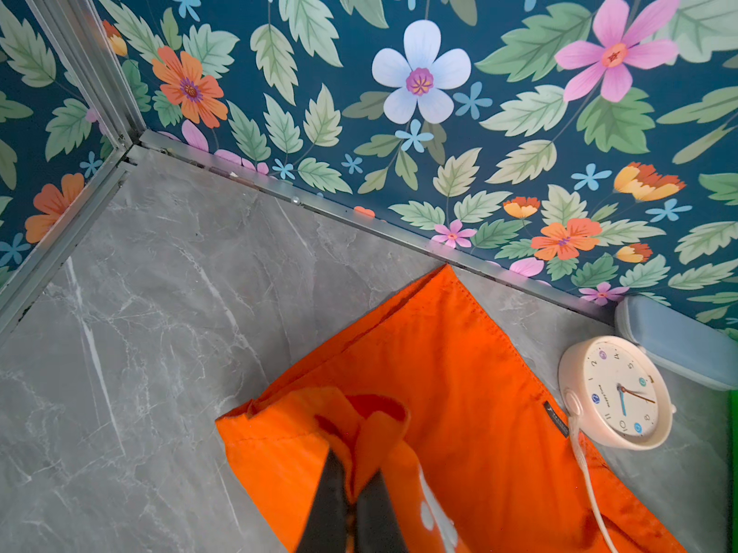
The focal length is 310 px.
- What's the z-distance of the spot at (179, 375) from the camera in mm? Format: JSON
- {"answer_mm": 303}
- Would you say the round white clock near (619, 392) lies more than 600 millimetres from where the camera is? Format: JSON
- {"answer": false}
- how far away is the pale blue box near (681, 342) from the round white clock near (619, 392)
Report lengths in mm. Format: JSON
- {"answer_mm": 134}
- Which of the pale blue box near (681, 342) and the spot at (129, 180) is the camera farther from? Format: JSON
- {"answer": "pale blue box near (681, 342)"}
- quick q: the spot at (297, 127) under 800 millimetres from the cam? Format: JSON
- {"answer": true}
